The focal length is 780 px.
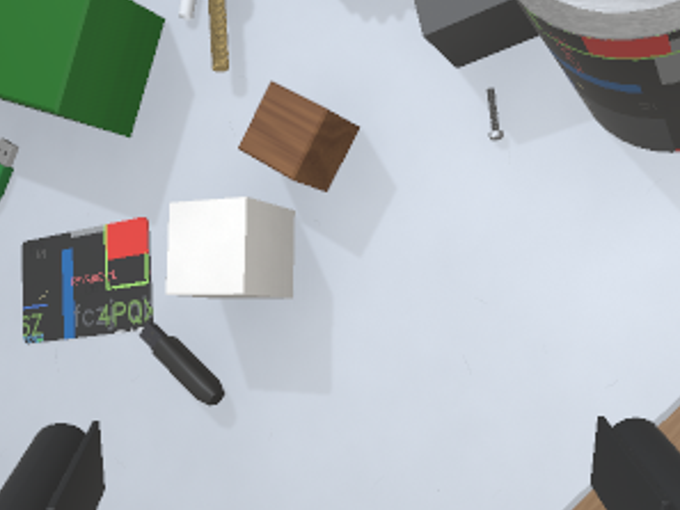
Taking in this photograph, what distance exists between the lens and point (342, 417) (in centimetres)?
31.4

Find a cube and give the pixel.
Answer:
(230,250)

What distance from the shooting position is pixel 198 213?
1.013ft

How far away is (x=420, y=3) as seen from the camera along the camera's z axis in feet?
0.90

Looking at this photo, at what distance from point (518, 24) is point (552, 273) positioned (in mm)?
90

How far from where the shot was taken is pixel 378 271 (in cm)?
31.2

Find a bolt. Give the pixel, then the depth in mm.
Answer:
[493, 115], 293 mm

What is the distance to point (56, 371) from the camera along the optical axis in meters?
0.39

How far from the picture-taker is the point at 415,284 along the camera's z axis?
30.5 cm

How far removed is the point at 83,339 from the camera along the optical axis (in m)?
0.38

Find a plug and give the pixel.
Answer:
[184, 364]

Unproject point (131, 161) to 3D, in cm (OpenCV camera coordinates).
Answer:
(-10.2, -4.6, 37.7)

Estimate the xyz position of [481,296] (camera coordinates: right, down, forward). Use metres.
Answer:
(0.053, 0.015, 0.292)

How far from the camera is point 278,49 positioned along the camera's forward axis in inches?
13.56
